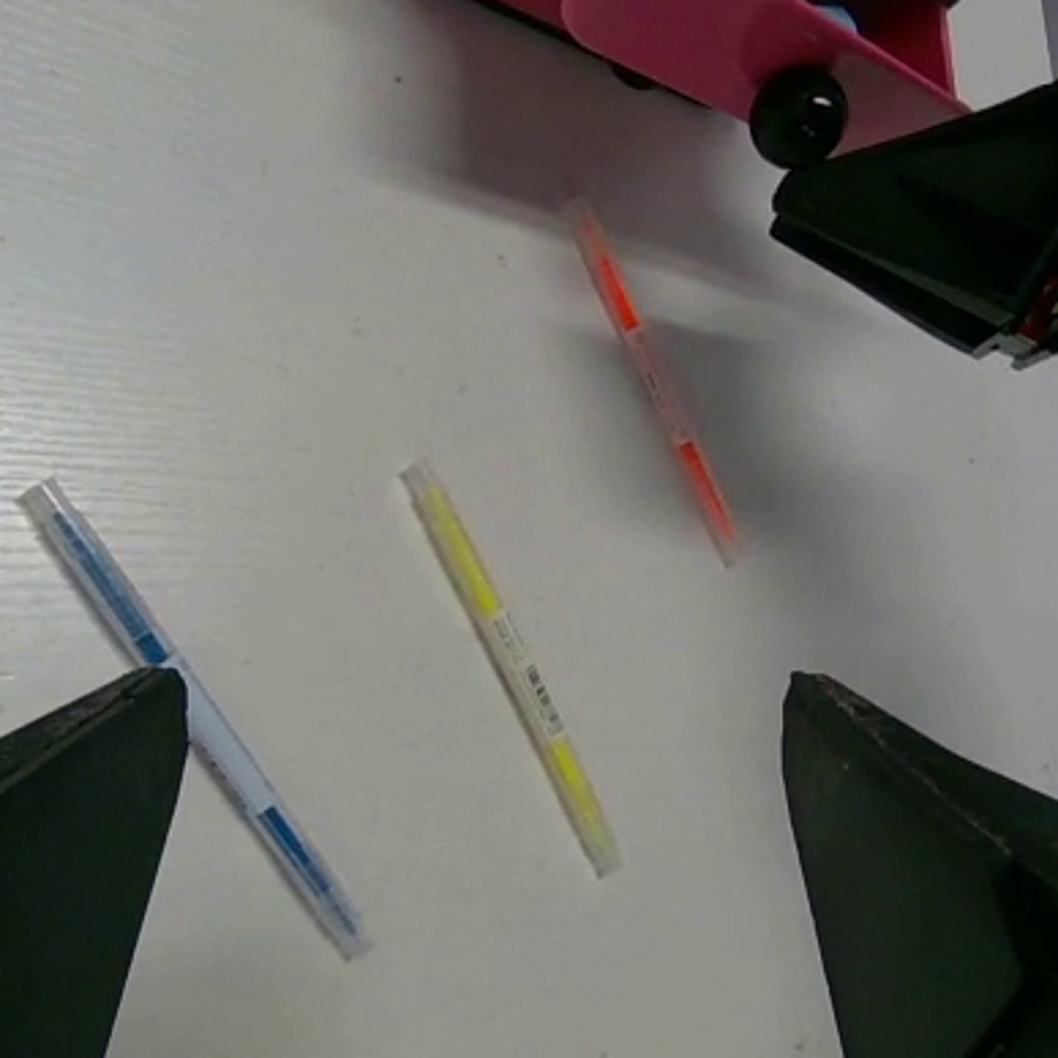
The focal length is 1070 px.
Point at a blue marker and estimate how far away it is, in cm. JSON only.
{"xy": [104, 584], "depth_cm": 26.8}
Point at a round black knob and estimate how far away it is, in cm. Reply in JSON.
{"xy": [800, 107], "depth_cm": 32.6}
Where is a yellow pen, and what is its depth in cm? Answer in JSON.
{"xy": [437, 511], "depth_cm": 33.7}
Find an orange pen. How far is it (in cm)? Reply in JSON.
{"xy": [595, 249], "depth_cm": 40.0}
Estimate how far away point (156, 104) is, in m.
0.297
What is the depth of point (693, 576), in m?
0.417
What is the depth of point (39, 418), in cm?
26.5
